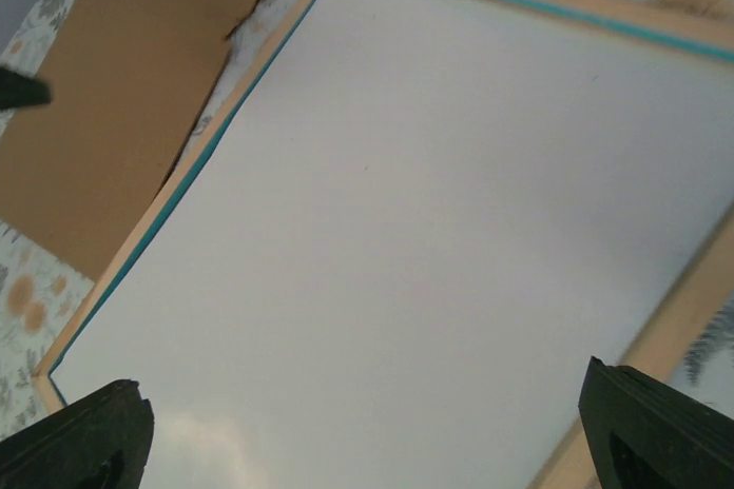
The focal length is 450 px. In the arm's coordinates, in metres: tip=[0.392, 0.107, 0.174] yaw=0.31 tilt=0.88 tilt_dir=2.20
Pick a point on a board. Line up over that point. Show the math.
Board: at (421, 243)
Where the gripper would land: (480, 416)
Gap right in the picture ≈ -0.025 m
Gap up in the picture ≈ 0.096 m
Picture right, in the arm's axes = (cos(yaw), sin(yaw)) = (cos(0.31), sin(0.31)) = (0.952, 0.305)
Picture up, in the arm's axes = (-sin(yaw), cos(yaw)) = (-0.305, 0.952)
Move = gap right × picture right + gap up × picture up = -0.025 × (0.952, 0.305) + 0.096 × (-0.305, 0.952) = (-0.053, 0.084) m
Goal = tip + move = (0.392, 0.107) + (-0.053, 0.084) = (0.339, 0.191) m
Length of the move = √((-0.053)² + 0.084²) = 0.099 m
Already lined up (within 0.02 m)? 0.099 ≥ 0.02, so no
